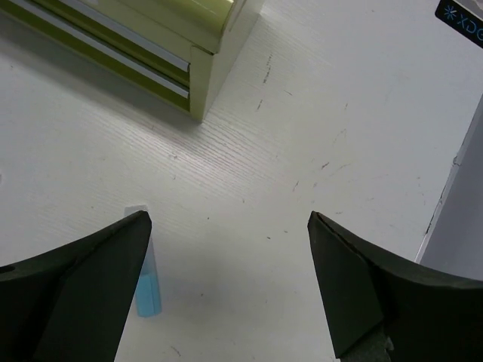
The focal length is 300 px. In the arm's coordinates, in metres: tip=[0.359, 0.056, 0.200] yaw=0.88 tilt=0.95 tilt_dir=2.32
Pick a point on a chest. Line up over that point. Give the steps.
Chest: at (136, 30)
Going straight down, the gripper lands at: (207, 208)
Offset right in the picture ≈ -0.054 m
Offset up in the picture ≈ 0.112 m
Picture right, in the arm's axes = (cos(yaw), sin(yaw)) = (cos(0.88), sin(0.88)) = (0.637, 0.771)
Picture up, in the arm's axes = (-sin(yaw), cos(yaw)) = (-0.771, 0.637)
Move = offset right × picture right + offset up × picture up = -0.054 × (0.637, 0.771) + 0.112 × (-0.771, 0.637) = (-0.121, 0.030) m
Target = tip + move = (0.359, 0.056) + (-0.121, 0.030) = (0.238, 0.086) m
Length of the move = √((-0.121)² + 0.030²) = 0.125 m
Lined up to begin with (within 0.02 m)? 0.125 ≥ 0.02, so no
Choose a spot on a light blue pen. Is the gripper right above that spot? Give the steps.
Light blue pen: at (147, 283)
Going straight down, the gripper lands at: (207, 208)
Offset right in the picture ≈ -0.062 m
Offset up in the picture ≈ -0.077 m
Picture right, in the arm's axes = (cos(yaw), sin(yaw)) = (cos(0.88), sin(0.88)) = (0.637, 0.771)
Picture up, in the arm's axes = (-sin(yaw), cos(yaw)) = (-0.771, 0.637)
Move = offset right × picture right + offset up × picture up = -0.062 × (0.637, 0.771) + (-0.077) × (-0.771, 0.637) = (0.020, -0.097) m
Target = tip + move = (0.359, 0.056) + (0.020, -0.097) = (0.379, -0.041) m
Length of the move = √(0.020² + (-0.097)²) = 0.099 m
Lined up (within 0.02 m)? 0.099 ≥ 0.02, so no
